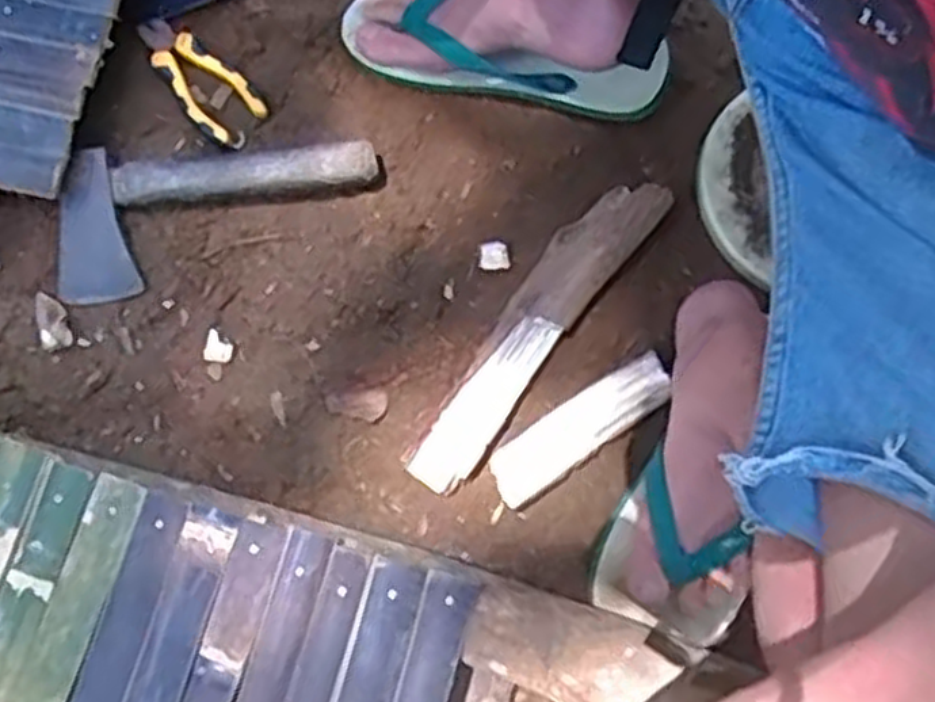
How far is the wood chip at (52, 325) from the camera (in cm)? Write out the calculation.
Edge pixels: (41, 291), (55, 351)
True size across the view ≈ 4.9 cm
Apparent size = √((55 - 41)² + (351 - 291)²) = 62 px
Focal length ≈ 960 px
Depth = focal length × true size / apparent size = 960 × 4.9 / 62 = 75.9 cm
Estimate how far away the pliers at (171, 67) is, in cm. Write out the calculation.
Edge pixels: (152, 20), (260, 121)
True size across the view ≈ 12.3 cm
Apparent size = √((260 - 152)² + (121 - 20)²) = 148 px
Depth = focal length × true size / apparent size = 960 × 12.3 / 148 = 79.8 cm
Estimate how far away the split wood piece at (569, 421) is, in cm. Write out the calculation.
Edge pixels: (497, 491), (666, 371)
True size across the view ≈ 15.9 cm
Apparent size = √((666 - 497)² + (491 - 371)²) = 207 px
Depth = focal length × true size / apparent size = 960 × 15.9 / 207 = 73.7 cm
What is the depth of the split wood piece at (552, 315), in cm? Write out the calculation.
Edge pixels: (641, 184), (417, 482)
True size across the view ≈ 28.8 cm
Apparent size = √((641 - 417)² + (482 - 184)²) = 373 px
Depth = focal length × true size / apparent size = 960 × 28.8 / 373 = 74.1 cm
